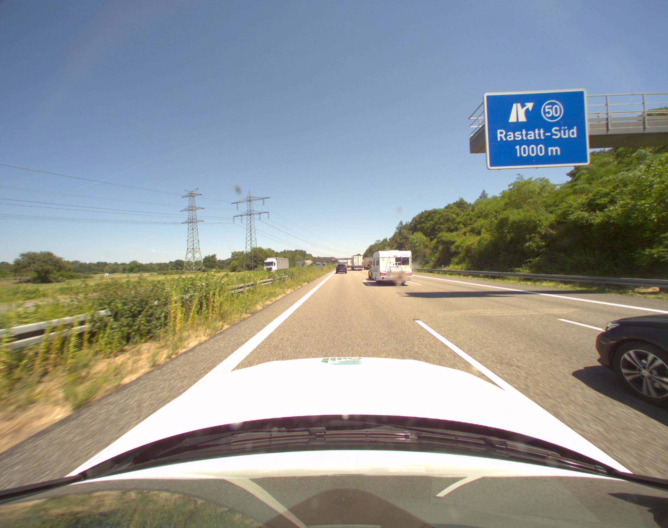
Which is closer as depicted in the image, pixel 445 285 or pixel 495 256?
pixel 445 285

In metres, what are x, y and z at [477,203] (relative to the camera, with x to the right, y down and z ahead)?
(29.16, -12.17, 52.33)

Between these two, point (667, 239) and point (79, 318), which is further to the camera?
point (667, 239)

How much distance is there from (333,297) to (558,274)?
551 inches

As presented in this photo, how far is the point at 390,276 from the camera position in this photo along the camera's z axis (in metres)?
16.3

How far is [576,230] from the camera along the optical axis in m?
18.6

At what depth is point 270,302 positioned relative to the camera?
10.4 metres

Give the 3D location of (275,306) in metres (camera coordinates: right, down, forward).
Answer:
(-2.32, 1.62, 9.20)

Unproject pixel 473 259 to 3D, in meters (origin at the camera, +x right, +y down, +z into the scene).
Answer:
(18.37, -0.39, 34.18)

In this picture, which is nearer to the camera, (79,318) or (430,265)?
(79,318)

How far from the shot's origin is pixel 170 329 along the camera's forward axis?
5.74m

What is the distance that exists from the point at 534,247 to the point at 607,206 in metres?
6.21

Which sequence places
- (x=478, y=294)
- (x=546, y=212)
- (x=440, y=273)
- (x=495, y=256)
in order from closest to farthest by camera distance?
1. (x=478, y=294)
2. (x=546, y=212)
3. (x=495, y=256)
4. (x=440, y=273)

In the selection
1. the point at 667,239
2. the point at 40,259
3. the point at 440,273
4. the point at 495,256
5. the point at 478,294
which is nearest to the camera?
the point at 478,294

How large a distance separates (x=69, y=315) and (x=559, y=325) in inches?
380

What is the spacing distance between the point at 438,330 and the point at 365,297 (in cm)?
588

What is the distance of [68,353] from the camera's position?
156 inches

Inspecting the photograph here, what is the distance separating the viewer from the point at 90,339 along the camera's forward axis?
14.2 ft

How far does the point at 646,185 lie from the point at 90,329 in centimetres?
2299

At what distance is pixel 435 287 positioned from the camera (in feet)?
52.1

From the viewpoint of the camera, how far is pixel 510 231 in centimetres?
2558

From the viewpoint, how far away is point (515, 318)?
6.75 meters

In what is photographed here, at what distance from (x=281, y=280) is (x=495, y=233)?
1007 inches
